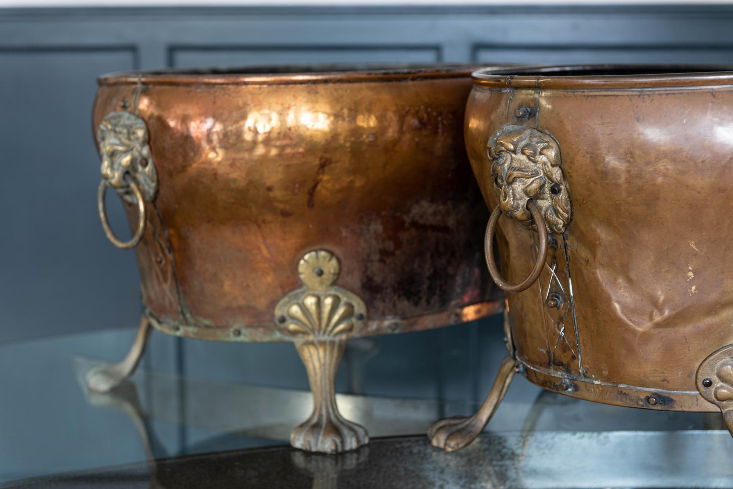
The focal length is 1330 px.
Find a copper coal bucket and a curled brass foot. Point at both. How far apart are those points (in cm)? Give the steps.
Copper coal bucket: pixel (295, 209), depth ≈ 127.9 cm
Curled brass foot: pixel (324, 402), depth ≈ 131.9 cm
Difference in the image plane ≈ 19.1 cm
Depth difference = 131.9 - 127.9 = 4.0 cm
Total distance = √(difference in the image plane² + depth difference²) = √(19.1² + 4.0²) = 19.5 cm
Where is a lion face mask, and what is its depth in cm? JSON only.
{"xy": [529, 176], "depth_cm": 110.4}
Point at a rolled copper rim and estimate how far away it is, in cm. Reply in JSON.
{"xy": [287, 75], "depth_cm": 125.3}
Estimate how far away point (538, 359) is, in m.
1.191
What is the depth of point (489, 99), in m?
1.158
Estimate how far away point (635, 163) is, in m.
1.068
